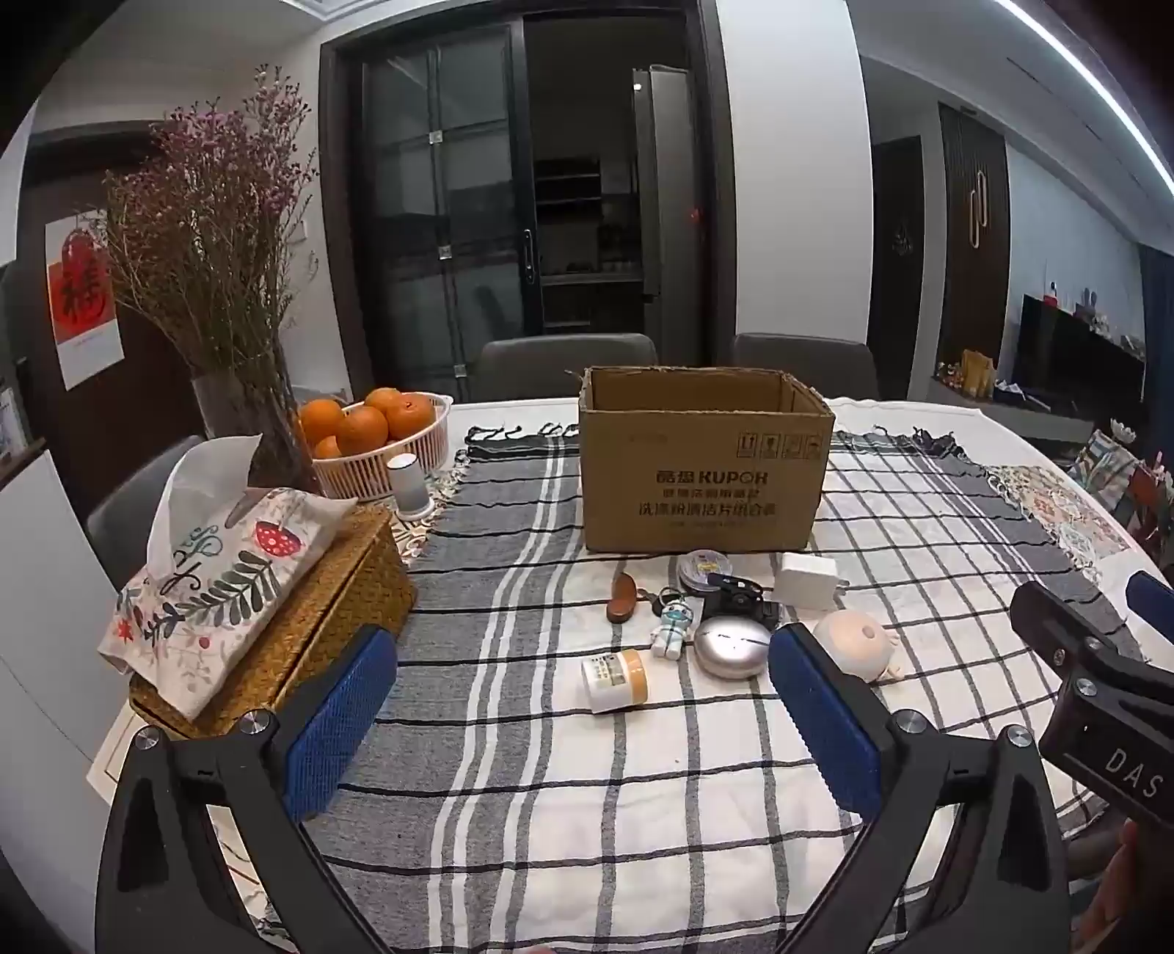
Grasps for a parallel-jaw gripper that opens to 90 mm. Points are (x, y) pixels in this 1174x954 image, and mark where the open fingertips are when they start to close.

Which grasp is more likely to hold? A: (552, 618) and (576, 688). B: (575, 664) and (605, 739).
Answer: B

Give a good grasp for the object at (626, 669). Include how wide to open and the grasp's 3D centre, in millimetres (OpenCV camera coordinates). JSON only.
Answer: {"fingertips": [[555, 697], [664, 669]], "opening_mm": 83, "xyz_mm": [21, 134, 306]}

